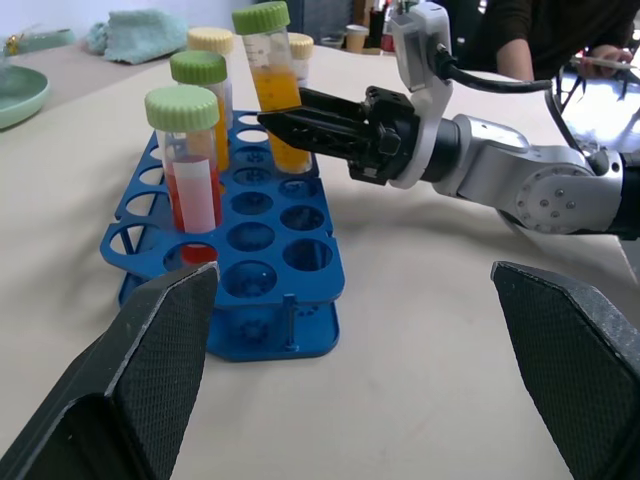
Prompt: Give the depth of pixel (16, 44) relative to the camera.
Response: Its depth is about 41.4 centimetres.

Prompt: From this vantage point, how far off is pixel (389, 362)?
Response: It's roughly 21.9 centimetres from the lens.

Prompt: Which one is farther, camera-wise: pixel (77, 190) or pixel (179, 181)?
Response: Pixel (77, 190) is further.

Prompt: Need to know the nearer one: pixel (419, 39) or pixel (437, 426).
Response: That would be pixel (437, 426).

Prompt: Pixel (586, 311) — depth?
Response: It's roughly 6.9 centimetres from the lens.

